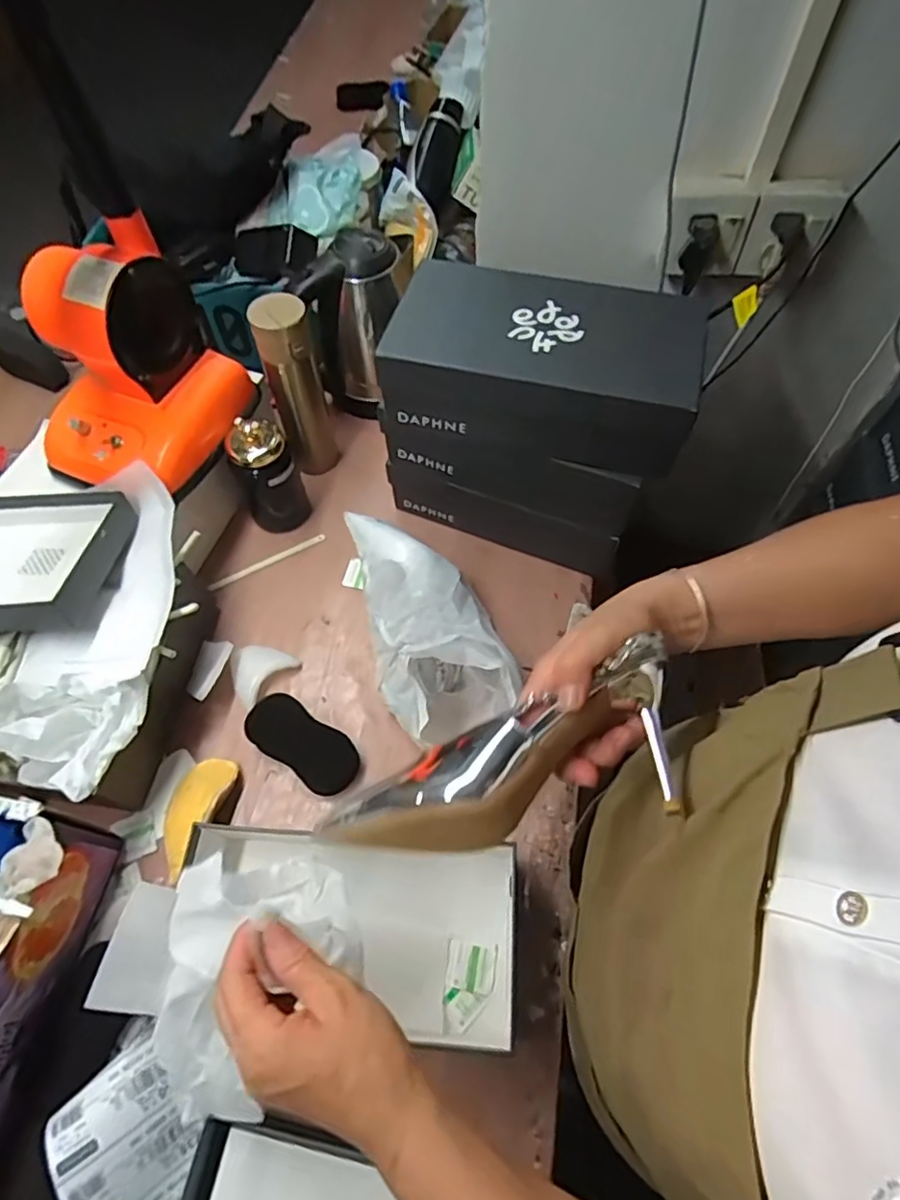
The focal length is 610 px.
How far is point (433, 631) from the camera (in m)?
0.631
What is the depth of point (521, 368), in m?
0.561
